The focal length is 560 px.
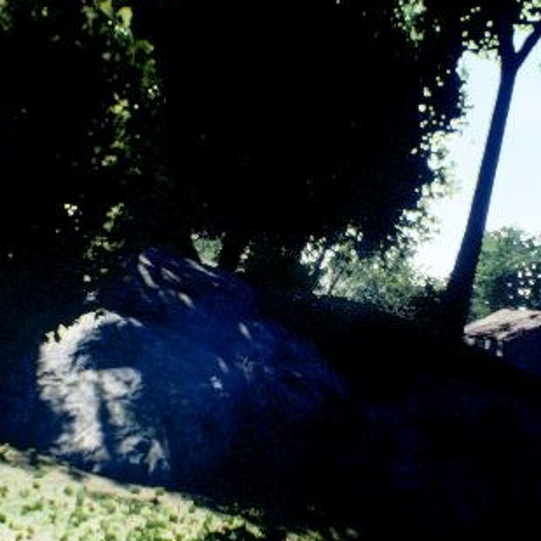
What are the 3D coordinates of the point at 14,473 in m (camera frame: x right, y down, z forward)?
(-2.81, 2.26, 6.09)

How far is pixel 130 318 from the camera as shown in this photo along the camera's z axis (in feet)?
27.3

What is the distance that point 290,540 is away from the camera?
6.17 m

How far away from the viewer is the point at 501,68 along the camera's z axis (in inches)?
655

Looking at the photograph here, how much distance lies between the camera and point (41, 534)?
16.0 ft

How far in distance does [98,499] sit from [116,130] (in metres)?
3.88

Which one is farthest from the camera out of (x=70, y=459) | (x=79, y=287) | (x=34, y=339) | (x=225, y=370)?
(x=225, y=370)

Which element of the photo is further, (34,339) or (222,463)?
(222,463)

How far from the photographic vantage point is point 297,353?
9.17m

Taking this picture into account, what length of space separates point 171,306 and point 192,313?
36cm

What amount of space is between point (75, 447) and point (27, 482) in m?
0.95

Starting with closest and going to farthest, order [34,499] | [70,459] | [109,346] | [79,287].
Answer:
[79,287] → [34,499] → [70,459] → [109,346]

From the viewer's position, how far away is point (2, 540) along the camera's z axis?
4.55m

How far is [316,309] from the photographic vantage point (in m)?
11.1

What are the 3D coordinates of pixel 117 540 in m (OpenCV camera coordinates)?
(-1.44, 2.56, 5.13)

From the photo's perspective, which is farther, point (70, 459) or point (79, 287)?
point (70, 459)

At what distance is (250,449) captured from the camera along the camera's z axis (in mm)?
8113

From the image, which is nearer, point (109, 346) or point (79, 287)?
point (79, 287)

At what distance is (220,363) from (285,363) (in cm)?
103

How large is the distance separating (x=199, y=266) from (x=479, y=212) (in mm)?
8440

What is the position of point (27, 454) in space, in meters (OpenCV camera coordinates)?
(-2.96, 2.28, 6.77)

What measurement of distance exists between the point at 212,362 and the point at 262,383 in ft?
2.87

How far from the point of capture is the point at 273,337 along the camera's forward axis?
373 inches
